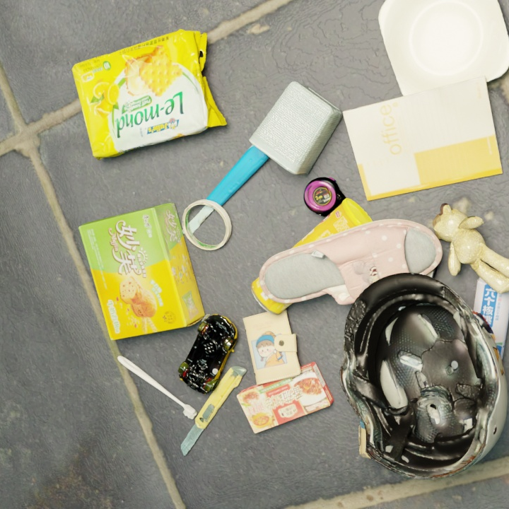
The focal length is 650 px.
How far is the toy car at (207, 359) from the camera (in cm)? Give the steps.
Endpoints: (226, 316), (192, 388)
Physical size ≈ 13.7 cm
Apparent size = √((226 - 192)² + (388 - 316)²) = 80 px
Distance = focal length × physical size / apparent size = 650 × 13.7 / 80 = 111.3 cm
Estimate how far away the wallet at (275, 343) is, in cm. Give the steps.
Endpoints: (265, 312), (280, 380)
Physical size ≈ 11.5 cm
Apparent size = √((280 - 265)² + (380 - 312)²) = 70 px
Distance = focal length × physical size / apparent size = 650 × 11.5 / 70 = 106.8 cm
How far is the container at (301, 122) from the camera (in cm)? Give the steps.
Endpoints: (321, 96), (274, 161)
Physical size ≈ 12.1 cm
Apparent size = √((321 - 274)² + (161 - 96)²) = 80 px
Distance = focal length × physical size / apparent size = 650 × 12.1 / 80 = 98.3 cm
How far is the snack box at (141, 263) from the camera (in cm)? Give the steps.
Endpoints: (127, 213), (160, 332)
Physical size ≈ 21.1 cm
Apparent size = √((160 - 127)² + (332 - 213)²) = 123 px
Distance = focal length × physical size / apparent size = 650 × 21.1 / 123 = 111.5 cm
